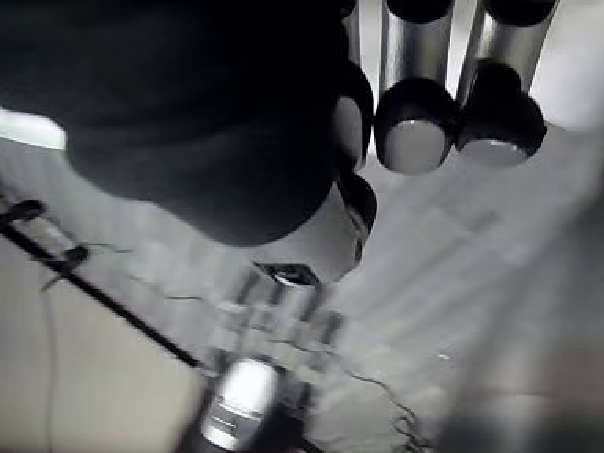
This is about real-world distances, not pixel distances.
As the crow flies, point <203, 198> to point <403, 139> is 66mm.
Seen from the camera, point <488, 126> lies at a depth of 112mm.
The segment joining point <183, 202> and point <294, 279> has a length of 48mm.
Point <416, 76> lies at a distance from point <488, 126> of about 25mm.
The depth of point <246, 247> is 78mm.
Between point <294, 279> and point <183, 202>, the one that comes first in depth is point <183, 202>.
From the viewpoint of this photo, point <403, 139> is 115mm away.
